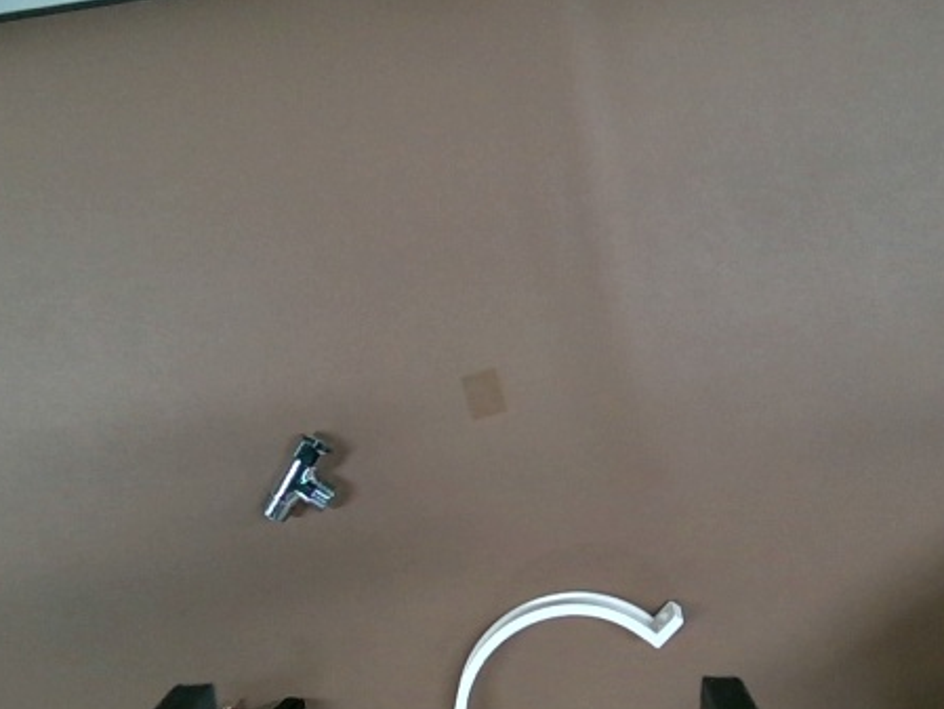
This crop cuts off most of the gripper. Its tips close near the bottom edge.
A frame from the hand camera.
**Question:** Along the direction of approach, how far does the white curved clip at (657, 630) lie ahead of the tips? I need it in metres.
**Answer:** 0.358m

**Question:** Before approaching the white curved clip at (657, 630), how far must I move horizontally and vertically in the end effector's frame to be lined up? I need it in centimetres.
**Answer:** right: 10.2cm; down: 12.8cm

